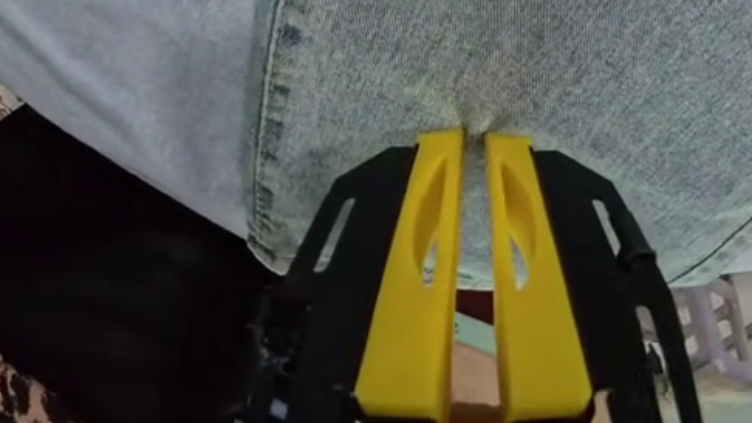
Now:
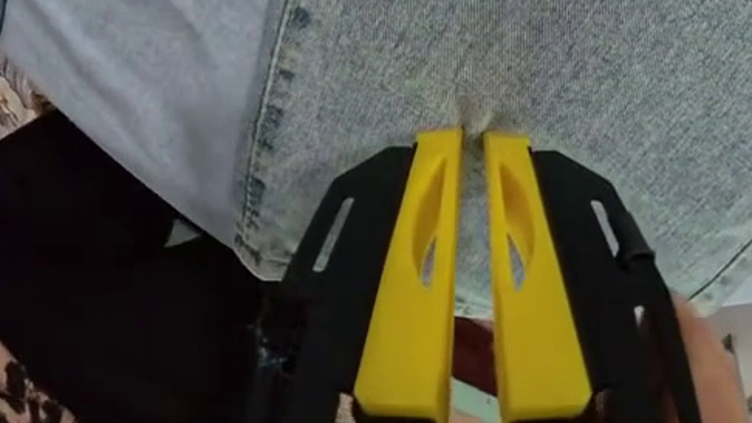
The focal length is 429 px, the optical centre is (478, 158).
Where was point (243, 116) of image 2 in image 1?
[242, 129]
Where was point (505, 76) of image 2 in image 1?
[505, 82]
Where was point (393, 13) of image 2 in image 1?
[387, 24]
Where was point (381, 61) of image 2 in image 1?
[378, 71]
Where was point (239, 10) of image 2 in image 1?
[224, 26]
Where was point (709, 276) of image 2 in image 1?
[706, 252]
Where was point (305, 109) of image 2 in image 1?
[305, 119]
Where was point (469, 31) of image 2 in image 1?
[467, 40]
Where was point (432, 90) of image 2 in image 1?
[432, 97]
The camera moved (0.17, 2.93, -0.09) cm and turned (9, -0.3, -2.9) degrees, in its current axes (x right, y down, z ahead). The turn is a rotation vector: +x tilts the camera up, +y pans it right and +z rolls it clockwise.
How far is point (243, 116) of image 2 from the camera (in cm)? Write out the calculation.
In image 1: (242, 129)
Lens distortion: too large to triangulate
Estimated depth ≈ 19.0 cm
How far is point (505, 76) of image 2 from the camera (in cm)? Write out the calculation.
In image 1: (505, 82)
Lens distortion: small
Corrected for the turn = (505, 82) rotated by (-9, 0.3, 2.9) degrees = (509, 152)
Parallax in y = 152 − 76 = 76 px
Pixels from centre = 152 − 158 = -6 px
Depth = (focal length × move down − pixels from centre × move ahead) / parallax = (429 × 2.93 − (-6) × (-0.09)) / 76 = (1256.97 − 0.54) / 76 = 1256.43 / 76 = 16.5 cm
